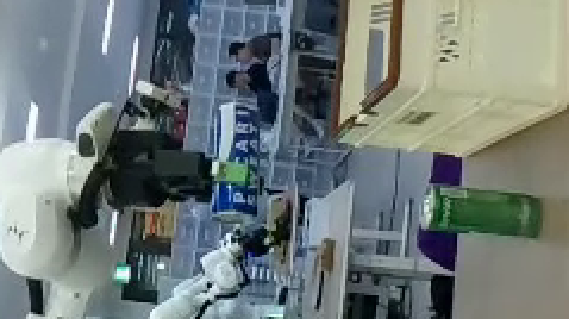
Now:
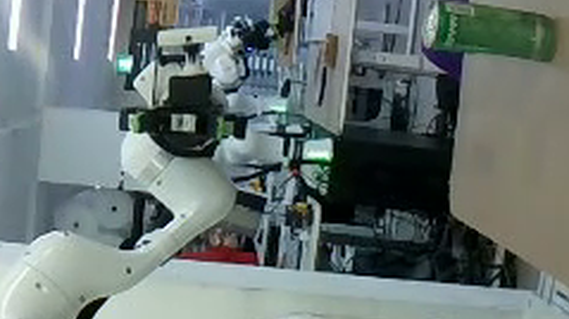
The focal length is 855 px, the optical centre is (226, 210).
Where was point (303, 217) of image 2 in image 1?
out of view
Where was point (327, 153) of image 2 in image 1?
out of view
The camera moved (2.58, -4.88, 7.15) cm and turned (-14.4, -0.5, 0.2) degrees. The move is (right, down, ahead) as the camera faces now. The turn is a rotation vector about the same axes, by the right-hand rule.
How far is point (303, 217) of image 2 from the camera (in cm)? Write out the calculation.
In image 1: out of view, so can't triangulate
Depth by eye: about 327.5 cm
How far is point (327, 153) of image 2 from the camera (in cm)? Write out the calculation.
In image 1: out of view, so can't triangulate
Depth by eye: about 313.1 cm
